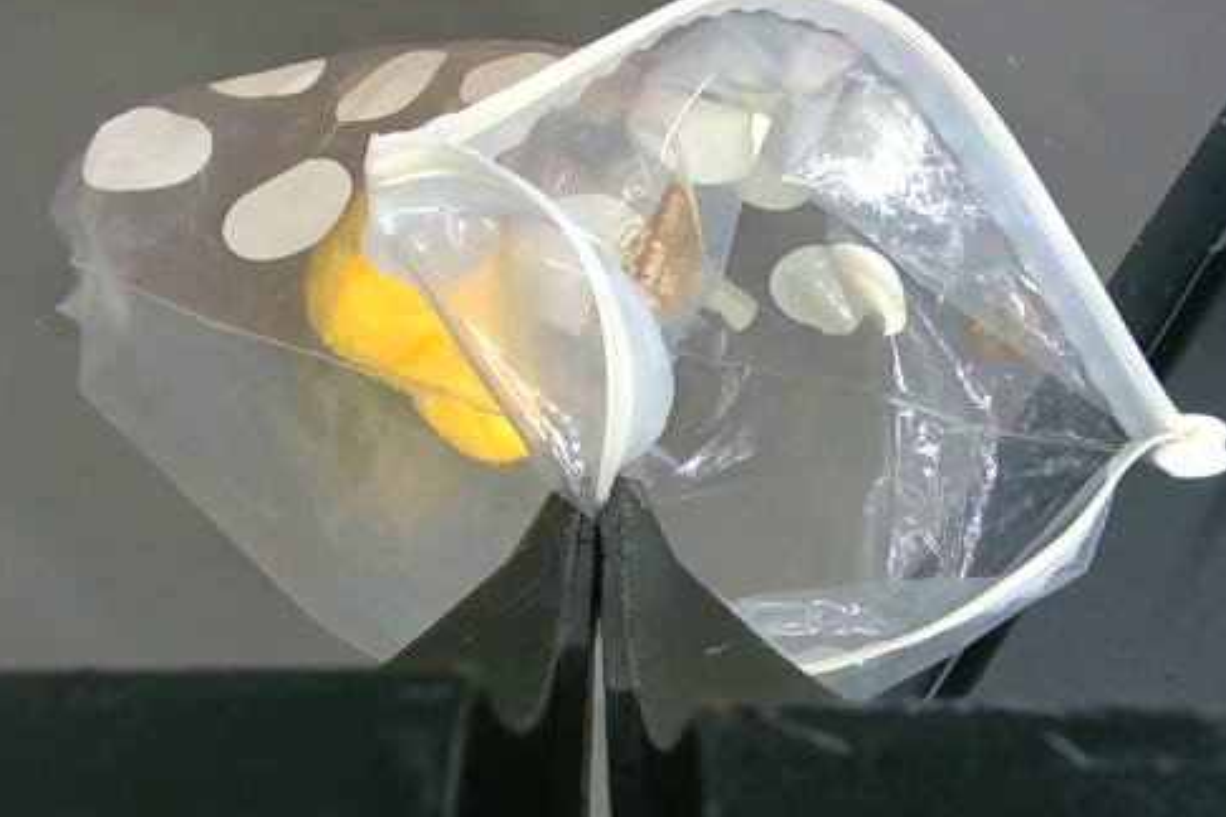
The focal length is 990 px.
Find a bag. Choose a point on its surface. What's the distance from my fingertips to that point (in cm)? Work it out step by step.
Where the fingertips would meet: pixel (599, 504), depth ≈ 14.9 cm
Bag: pixel (644, 197), depth ≈ 17.3 cm
Forward = object depth - fingertip depth = 17.3 - 14.9 = 2.4 cm
Right of the fingertips ≈ 0.8 cm
Down from the fingertips ≈ -5.1 cm
Total distance = √(forward² + right² + down²) = √(2.4² + 0.8² + (-5.1)²) = 5.7 cm
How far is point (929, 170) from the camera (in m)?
0.220
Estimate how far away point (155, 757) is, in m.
0.033
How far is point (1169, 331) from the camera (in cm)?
39.3
